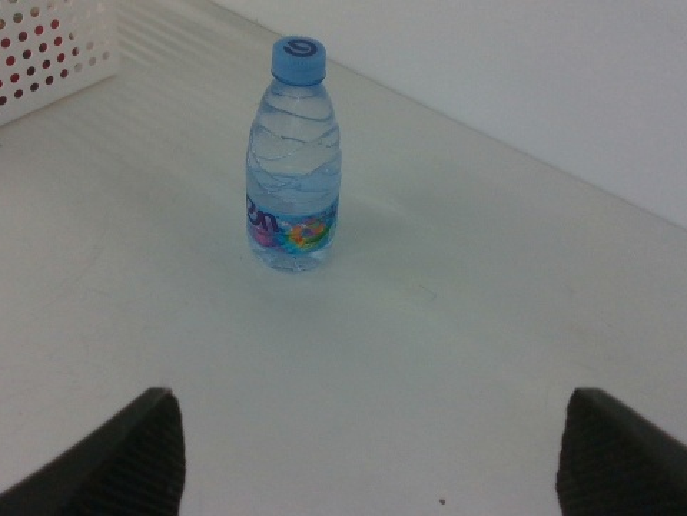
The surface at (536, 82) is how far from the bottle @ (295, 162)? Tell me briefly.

Approximately 26.8 centimetres.

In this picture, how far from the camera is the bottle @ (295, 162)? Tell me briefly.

It's 40.8 centimetres away.

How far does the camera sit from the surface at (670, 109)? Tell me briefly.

50.8 centimetres from the camera.

